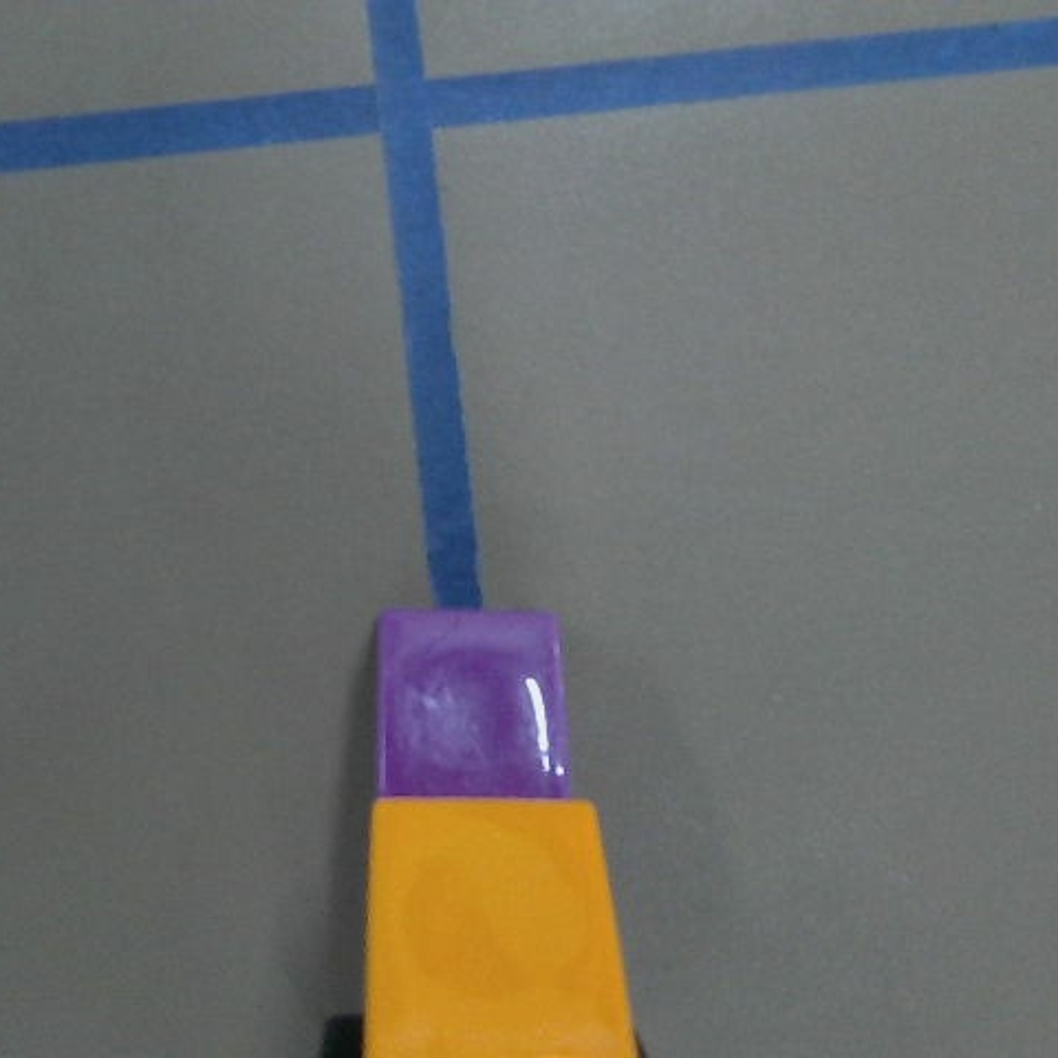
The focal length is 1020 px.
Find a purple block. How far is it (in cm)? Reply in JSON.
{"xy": [470, 699], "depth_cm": 17.4}
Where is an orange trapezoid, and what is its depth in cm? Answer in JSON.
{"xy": [499, 924], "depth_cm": 13.7}
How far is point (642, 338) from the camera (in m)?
0.201
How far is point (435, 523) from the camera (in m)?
0.198
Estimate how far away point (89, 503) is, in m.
0.197
